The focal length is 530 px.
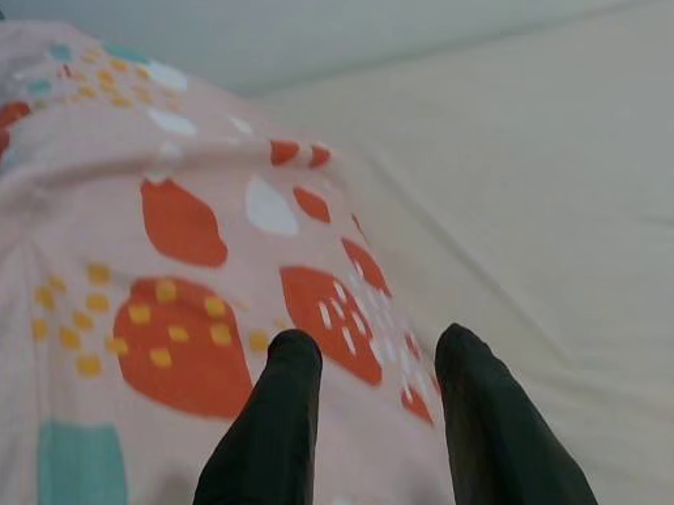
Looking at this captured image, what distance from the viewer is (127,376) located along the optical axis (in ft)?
0.635

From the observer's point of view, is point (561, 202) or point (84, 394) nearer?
point (84, 394)

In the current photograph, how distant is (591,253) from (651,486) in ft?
0.767

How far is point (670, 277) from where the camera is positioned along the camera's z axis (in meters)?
0.524

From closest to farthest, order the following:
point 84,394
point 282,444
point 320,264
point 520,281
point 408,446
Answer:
point 282,444 < point 84,394 < point 408,446 < point 320,264 < point 520,281

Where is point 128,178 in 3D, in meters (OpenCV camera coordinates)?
(-0.101, -0.036, 0.266)

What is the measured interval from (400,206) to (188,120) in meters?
0.302

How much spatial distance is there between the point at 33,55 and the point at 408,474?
380mm

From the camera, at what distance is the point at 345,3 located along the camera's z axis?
80.9 centimetres

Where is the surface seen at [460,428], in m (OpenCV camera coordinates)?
(0.019, 0.028, 0.084)

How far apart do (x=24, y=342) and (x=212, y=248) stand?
108mm

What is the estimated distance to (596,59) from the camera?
0.842m

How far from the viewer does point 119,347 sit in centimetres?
20.1

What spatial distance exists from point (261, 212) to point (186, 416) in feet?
0.586

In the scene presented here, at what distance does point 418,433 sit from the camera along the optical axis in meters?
0.257

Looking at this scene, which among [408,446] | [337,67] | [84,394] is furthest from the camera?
[337,67]

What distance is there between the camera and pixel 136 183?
0.266m

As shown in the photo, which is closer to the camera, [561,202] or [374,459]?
[374,459]

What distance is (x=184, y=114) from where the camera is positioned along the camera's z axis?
40.1cm

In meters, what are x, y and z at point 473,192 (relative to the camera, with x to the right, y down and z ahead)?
(0.161, -0.070, 0.637)

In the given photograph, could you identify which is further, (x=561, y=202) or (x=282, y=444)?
(x=561, y=202)

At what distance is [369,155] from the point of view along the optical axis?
0.708 metres

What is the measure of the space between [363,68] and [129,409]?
2.545 feet
